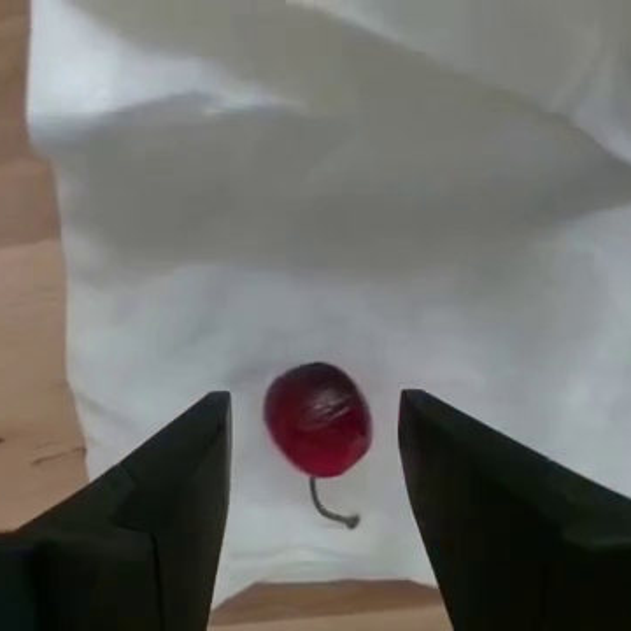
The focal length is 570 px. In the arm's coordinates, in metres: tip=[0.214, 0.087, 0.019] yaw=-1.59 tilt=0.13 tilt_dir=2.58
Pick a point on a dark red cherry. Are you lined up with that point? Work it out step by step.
Dark red cherry: pixel (314, 418)
Spot straight below the gripper: (323, 387)
Gap right in the image ≈ -0.001 m
Gap up in the image ≈ -0.005 m
Image right, in the arm's axes = (cos(yaw), sin(yaw)) = (cos(-1.59), sin(-1.59)) = (-0.019, -1.000)
Image up, in the arm's axes = (-sin(yaw), cos(yaw)) = (1.000, -0.019)
Move = gap right × image right + gap up × image up = -0.001 × (-0.019, -1.000) + (-0.005) × (1.000, -0.019) = (-0.005, 0.001) m
New position = tip + move = (0.214, 0.087) + (-0.005, 0.001) = (0.209, 0.088) m
Length of the move = √((-0.005)² + 0.001²) = 0.005 m
Lined up (within 0.02 m)? 0.005 < 0.02, so yes
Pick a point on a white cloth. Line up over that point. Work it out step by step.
White cloth: pixel (433, 263)
Spot straight below the gripper: (323, 387)
Gap right in the image ≈ 0.022 m
Gap up in the image ≈ 0.023 m
Image right, in the arm's axes = (cos(yaw), sin(yaw)) = (cos(-1.59), sin(-1.59)) = (-0.019, -1.000)
Image up, in the arm's axes = (-sin(yaw), cos(yaw)) = (1.000, -0.019)
Move = gap right × image right + gap up × image up = 0.022 × (-0.019, -1.000) + 0.023 × (1.000, -0.019) = (0.023, -0.022) m
New position = tip + move = (0.214, 0.087) + (0.023, -0.022) = (0.237, 0.065) m
Length of the move = √(0.023² + (-0.022)²) = 0.032 m
Already lined up (within 0.02 m)? 0.032 ≥ 0.02, so no
